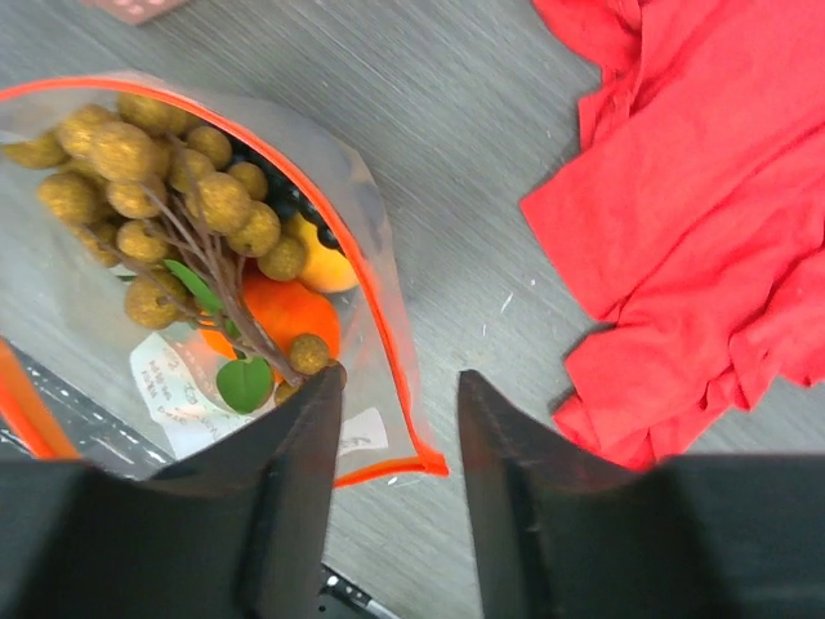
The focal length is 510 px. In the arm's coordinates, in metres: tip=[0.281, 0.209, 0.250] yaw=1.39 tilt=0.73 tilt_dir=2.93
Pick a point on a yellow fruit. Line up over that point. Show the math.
Yellow fruit: pixel (328, 271)
Spot straight below the gripper: (395, 295)
Gap right in the image ≈ -0.039 m
Gap up in the image ≈ 0.022 m
Image right, in the arm's axes = (cos(yaw), sin(yaw)) = (cos(1.39), sin(1.39)) = (0.180, 0.984)
Image up, in the arm's axes = (-sin(yaw), cos(yaw)) = (-0.984, 0.180)
Move = gap right × image right + gap up × image up = -0.039 × (0.180, 0.984) + 0.022 × (-0.984, 0.180) = (-0.029, -0.034) m
Goal = tip + move = (0.281, 0.209) + (-0.029, -0.034) = (0.252, 0.175) m
Length of the move = √((-0.029)² + (-0.034)²) = 0.045 m
Lined up before the move (within 0.02 m)? 0.045 ≥ 0.02, so no
